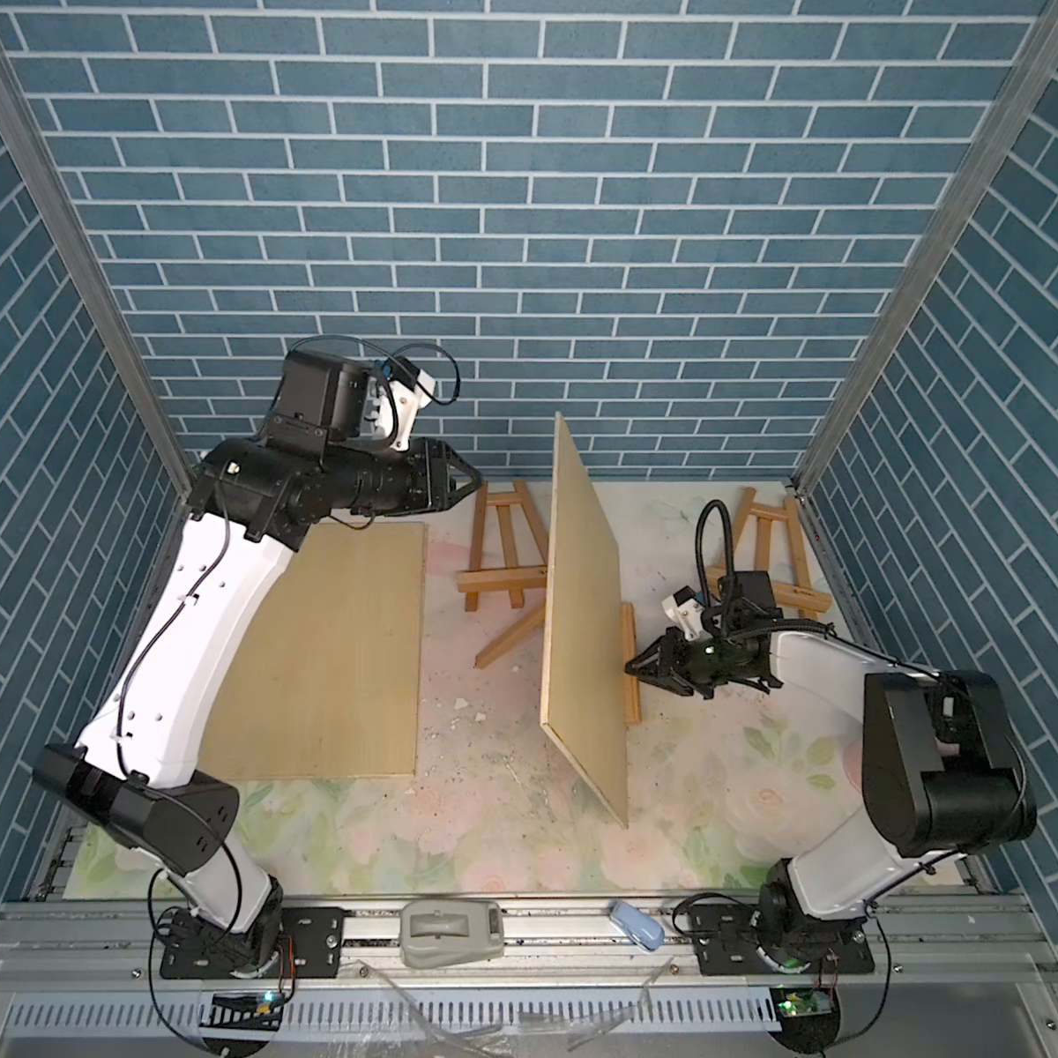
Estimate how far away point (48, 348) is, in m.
0.875
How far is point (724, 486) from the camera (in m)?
1.240
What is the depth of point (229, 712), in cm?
93.5
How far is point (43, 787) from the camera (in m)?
0.420
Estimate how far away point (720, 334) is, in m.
1.029
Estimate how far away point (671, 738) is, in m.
0.911
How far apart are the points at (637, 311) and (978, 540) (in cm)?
55.9
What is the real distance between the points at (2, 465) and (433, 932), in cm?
74.4
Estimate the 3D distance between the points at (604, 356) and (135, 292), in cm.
72.9
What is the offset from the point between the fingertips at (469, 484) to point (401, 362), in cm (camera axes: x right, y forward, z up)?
-6.4, -6.3, 10.9
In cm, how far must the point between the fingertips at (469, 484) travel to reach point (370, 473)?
14.4
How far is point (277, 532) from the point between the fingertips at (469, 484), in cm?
26.1
